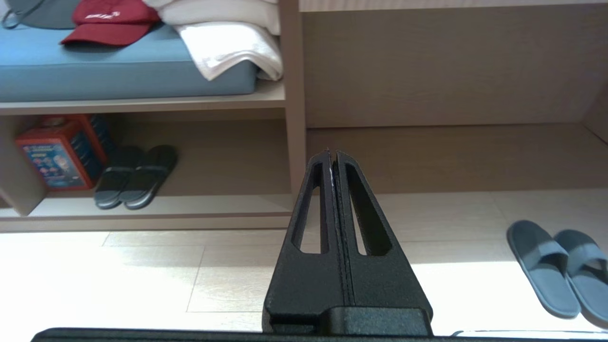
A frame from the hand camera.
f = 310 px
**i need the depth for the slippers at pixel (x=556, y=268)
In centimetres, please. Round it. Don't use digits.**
seventy-nine centimetres

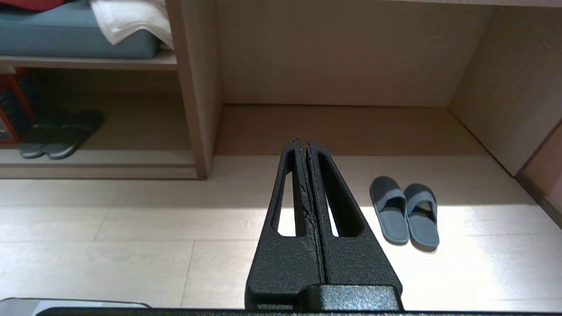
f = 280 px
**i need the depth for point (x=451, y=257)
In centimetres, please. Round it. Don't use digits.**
eighty-four centimetres

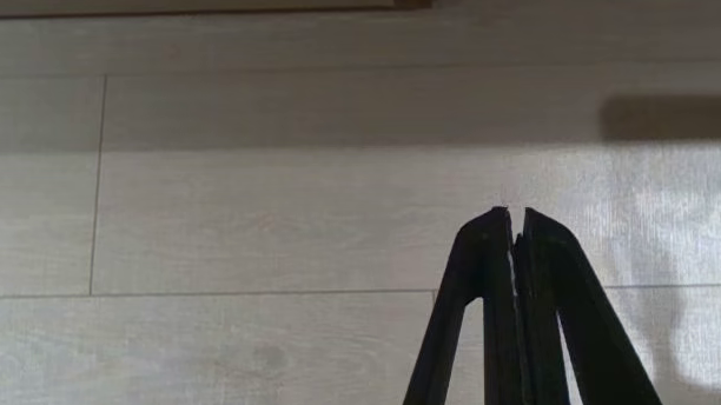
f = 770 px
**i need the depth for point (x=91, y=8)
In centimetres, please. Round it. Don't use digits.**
seventy-one centimetres

